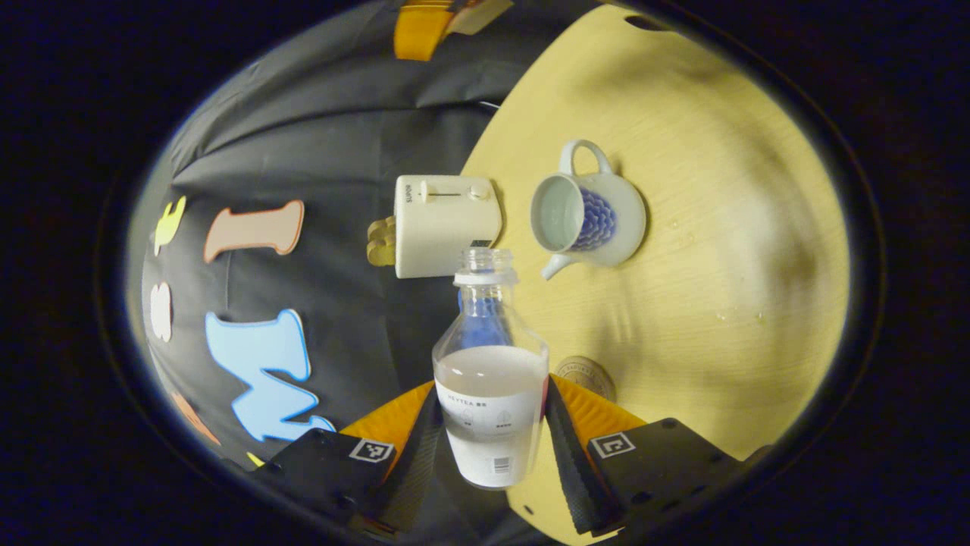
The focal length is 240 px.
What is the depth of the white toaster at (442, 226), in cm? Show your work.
True size ~ 16.2 cm
Edges: (395, 226), (502, 226)
Apparent size = 502 - 395 = 107 px
Depth = focal length * true size / apparent size = 240 * 16.2 / 107 = 36.3 cm
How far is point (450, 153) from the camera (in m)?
0.570
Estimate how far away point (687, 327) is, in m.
0.124
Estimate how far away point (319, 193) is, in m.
0.439
